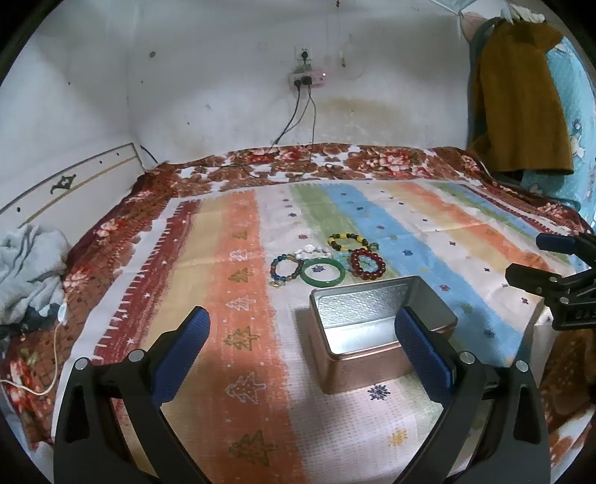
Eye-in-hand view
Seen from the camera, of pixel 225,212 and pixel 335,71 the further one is pixel 335,71.
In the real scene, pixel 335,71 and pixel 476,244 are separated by 108.4 cm, point to point.
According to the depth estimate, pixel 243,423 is 16.4 cm from the camera.
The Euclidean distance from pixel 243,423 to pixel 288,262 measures 29.0 cm.
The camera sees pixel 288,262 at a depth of 41.6 cm.
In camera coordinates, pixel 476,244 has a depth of 45.2 cm.
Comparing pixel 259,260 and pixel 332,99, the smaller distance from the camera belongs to pixel 259,260.
